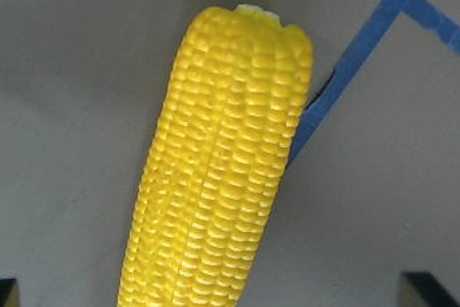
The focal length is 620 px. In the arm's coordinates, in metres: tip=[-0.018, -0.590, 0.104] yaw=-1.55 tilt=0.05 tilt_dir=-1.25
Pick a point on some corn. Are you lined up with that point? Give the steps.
Corn: at (241, 71)
Spot straight below the gripper: (181, 216)
Gap right in the picture ~ 0.020 m
Gap up in the picture ~ 0.052 m
Picture right, in the arm's axes = (cos(yaw), sin(yaw)) = (cos(-1.55), sin(-1.55)) = (0.021, -1.000)
Picture up, in the arm's axes = (-sin(yaw), cos(yaw)) = (1.000, 0.021)
Move = gap right * picture right + gap up * picture up = 0.020 * (0.021, -1.000) + 0.052 * (1.000, 0.021) = (0.052, -0.019) m
Goal = tip + move = (-0.018, -0.590) + (0.052, -0.019) = (0.034, -0.609) m
Distance to move = sqrt(0.052**2 + (-0.019)**2) = 0.055 m
Lined up (within 0.02 m)? 0.055 >= 0.02, so no
